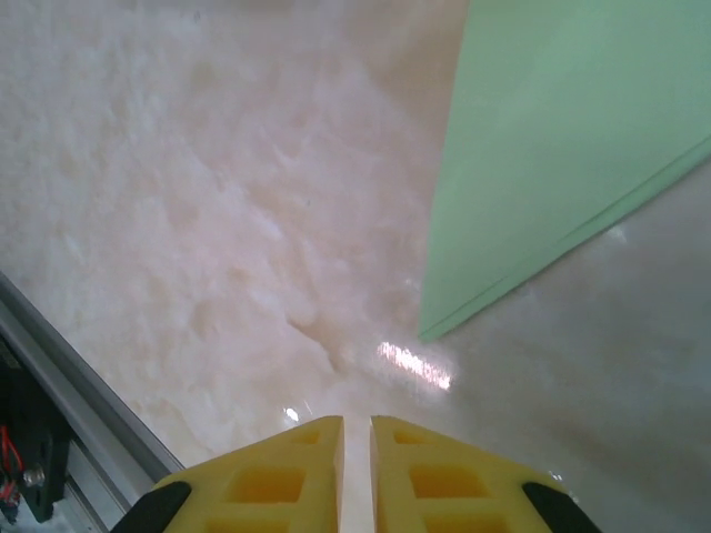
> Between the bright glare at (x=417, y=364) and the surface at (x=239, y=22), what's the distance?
12.9 centimeters.
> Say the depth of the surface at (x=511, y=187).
9.8 centimeters.
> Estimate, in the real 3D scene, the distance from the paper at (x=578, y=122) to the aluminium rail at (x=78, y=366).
26.6 centimeters.
